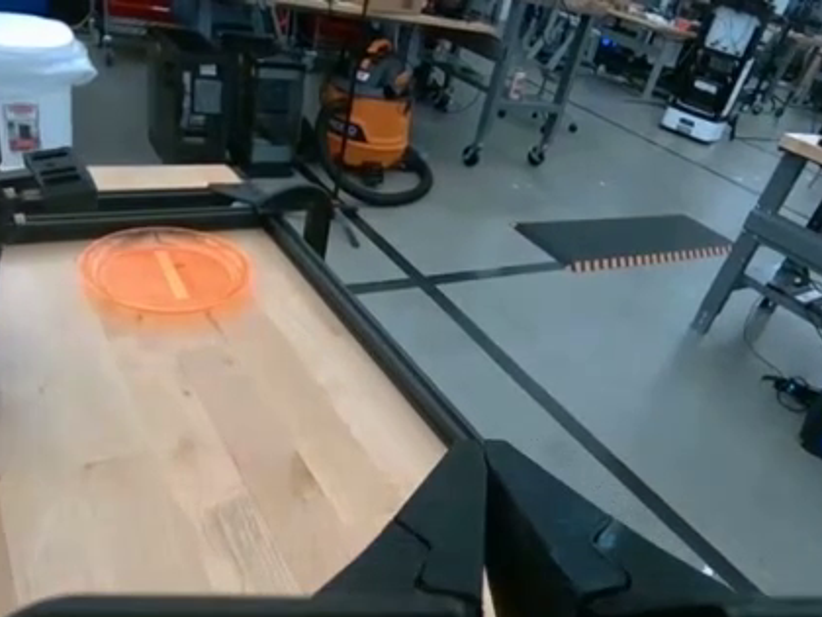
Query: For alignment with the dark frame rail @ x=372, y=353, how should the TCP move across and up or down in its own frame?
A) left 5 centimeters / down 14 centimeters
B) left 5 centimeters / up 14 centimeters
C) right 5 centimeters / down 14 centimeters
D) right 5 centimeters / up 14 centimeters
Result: A
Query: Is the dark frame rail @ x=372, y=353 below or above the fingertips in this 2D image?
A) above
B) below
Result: A
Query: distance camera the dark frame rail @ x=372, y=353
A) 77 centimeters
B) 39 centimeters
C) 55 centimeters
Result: C
